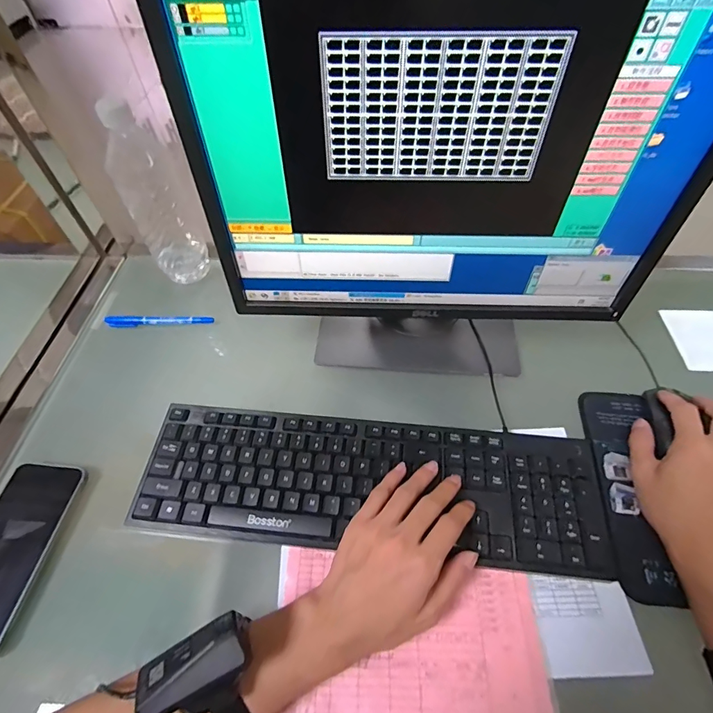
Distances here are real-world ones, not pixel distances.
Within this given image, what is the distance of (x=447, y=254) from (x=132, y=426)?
1.579ft

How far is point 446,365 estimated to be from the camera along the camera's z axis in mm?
483

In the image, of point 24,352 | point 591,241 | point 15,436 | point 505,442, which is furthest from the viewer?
point 24,352

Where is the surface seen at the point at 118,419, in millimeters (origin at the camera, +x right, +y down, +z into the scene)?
(-323, 85, 550)

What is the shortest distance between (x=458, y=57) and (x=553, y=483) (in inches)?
13.94

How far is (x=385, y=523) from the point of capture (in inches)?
13.03

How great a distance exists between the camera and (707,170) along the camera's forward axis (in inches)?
12.03

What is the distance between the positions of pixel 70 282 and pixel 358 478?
508 mm

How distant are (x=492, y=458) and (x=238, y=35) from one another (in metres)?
0.39

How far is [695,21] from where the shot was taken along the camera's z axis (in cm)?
24.3

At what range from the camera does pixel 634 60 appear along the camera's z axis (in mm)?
259

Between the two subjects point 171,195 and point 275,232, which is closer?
point 275,232

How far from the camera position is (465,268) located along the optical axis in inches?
15.31

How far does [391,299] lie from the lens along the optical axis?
1.376 ft

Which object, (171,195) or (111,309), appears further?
(111,309)

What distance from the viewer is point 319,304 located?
0.43 m

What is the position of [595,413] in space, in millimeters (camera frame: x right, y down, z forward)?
(260, 62, 441)

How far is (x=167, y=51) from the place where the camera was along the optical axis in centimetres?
26.7

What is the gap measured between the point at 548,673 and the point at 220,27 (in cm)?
51.6

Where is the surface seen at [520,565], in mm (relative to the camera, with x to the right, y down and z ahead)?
(141, 179, 347)

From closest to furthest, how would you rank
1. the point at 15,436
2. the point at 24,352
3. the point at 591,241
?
the point at 591,241
the point at 15,436
the point at 24,352

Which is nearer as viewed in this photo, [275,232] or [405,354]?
[275,232]

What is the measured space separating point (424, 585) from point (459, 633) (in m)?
0.07
